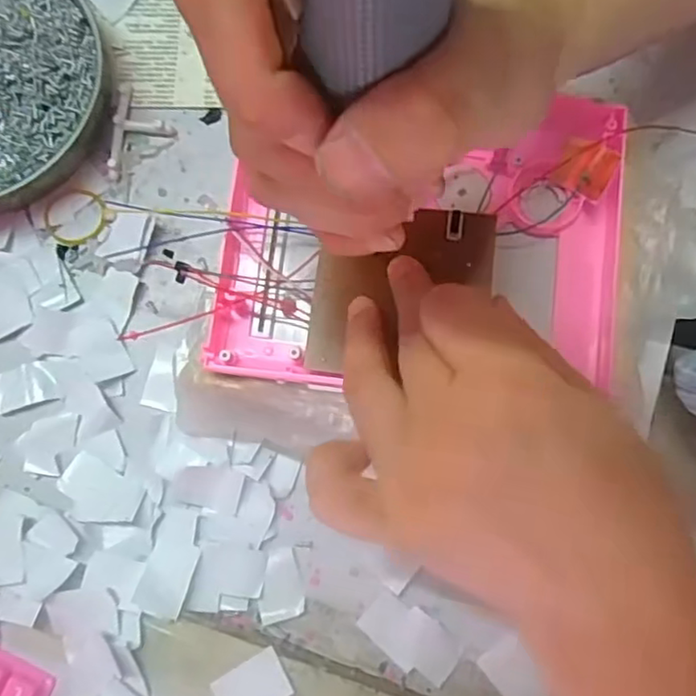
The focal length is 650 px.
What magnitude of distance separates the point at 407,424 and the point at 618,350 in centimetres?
11.1

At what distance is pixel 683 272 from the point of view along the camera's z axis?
0.277m

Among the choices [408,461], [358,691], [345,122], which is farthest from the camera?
[358,691]

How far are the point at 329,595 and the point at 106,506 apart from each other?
0.106m

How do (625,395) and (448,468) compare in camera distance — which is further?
(625,395)

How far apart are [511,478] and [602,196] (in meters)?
0.141

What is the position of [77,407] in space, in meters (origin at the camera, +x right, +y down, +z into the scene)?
(-0.125, 0.028, 0.299)

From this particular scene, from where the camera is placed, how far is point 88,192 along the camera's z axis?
32.1 cm

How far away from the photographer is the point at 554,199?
0.286 m

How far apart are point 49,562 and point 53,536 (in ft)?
0.035

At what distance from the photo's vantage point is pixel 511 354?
0.193m

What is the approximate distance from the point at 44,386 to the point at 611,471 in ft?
0.812

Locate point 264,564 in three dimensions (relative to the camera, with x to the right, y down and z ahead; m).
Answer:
(-0.037, 0.095, 0.284)

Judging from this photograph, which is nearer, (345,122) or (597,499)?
(345,122)

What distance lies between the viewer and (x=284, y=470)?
291 millimetres

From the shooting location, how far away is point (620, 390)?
0.271 metres

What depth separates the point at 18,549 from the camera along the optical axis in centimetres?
27.8

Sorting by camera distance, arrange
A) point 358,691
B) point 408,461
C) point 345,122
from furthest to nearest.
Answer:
1. point 358,691
2. point 408,461
3. point 345,122

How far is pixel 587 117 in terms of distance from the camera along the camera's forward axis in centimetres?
27.5

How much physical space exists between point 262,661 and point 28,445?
0.142 metres

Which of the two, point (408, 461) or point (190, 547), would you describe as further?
point (190, 547)

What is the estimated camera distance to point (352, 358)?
23.1 cm

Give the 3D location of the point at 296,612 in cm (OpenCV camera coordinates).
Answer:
(-2.2, 11.5, 28.1)
